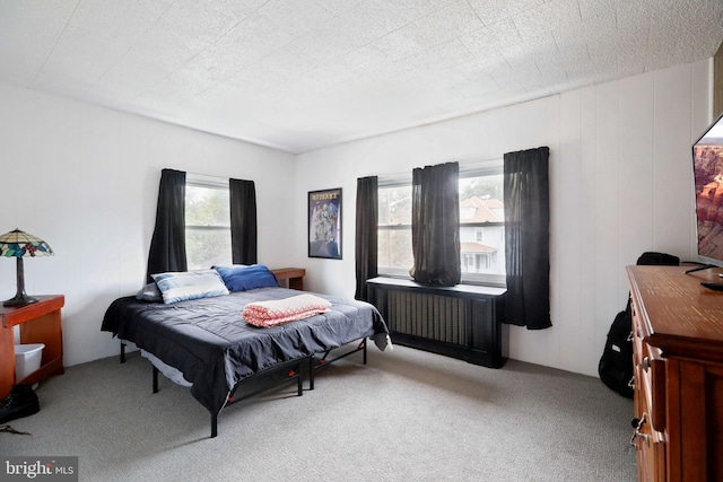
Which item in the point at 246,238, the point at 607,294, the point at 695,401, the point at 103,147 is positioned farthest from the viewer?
the point at 246,238

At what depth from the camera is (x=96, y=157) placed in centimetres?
339

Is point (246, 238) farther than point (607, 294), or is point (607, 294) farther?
point (246, 238)

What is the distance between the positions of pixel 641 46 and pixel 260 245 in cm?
449

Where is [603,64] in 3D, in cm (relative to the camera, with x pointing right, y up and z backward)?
(185, 135, -254)

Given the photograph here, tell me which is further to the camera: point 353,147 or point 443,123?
point 353,147

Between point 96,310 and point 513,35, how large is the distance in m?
4.41

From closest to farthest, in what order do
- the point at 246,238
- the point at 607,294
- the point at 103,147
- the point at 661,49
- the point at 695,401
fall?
the point at 695,401 → the point at 661,49 → the point at 607,294 → the point at 103,147 → the point at 246,238

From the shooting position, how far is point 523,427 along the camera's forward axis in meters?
2.20

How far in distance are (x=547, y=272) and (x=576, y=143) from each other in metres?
1.19

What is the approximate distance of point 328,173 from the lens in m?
4.93

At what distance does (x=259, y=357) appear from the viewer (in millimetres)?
2289

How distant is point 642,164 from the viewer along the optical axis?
8.83 ft

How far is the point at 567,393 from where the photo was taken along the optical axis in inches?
104

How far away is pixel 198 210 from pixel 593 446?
14.6ft

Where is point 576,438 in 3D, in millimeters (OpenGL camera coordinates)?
(1335, -1226, -2064)

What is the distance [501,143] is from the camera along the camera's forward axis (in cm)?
341

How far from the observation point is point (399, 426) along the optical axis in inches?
87.3

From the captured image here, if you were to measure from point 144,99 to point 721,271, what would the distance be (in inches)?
175

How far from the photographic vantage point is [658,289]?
119 centimetres

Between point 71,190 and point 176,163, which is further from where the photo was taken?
point 176,163

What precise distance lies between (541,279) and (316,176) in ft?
11.0

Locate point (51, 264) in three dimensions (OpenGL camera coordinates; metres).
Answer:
(-2.91, -0.22, -3.13)
